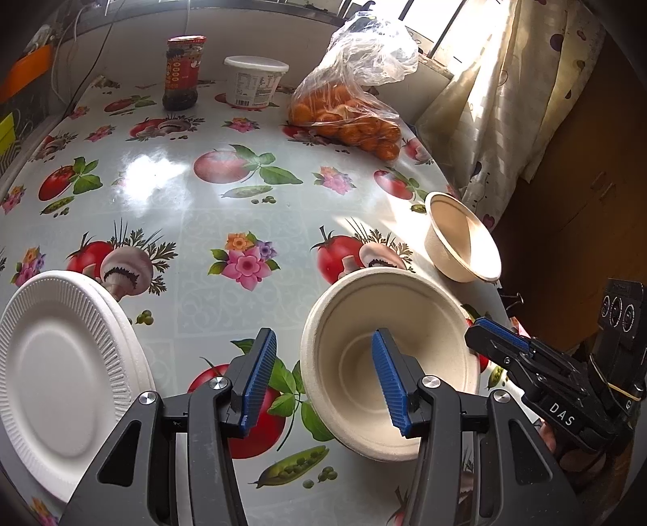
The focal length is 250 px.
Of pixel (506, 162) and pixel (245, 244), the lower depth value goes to pixel (245, 244).
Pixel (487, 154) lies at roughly 0.473 meters from the camera.
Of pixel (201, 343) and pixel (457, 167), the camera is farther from pixel (457, 167).
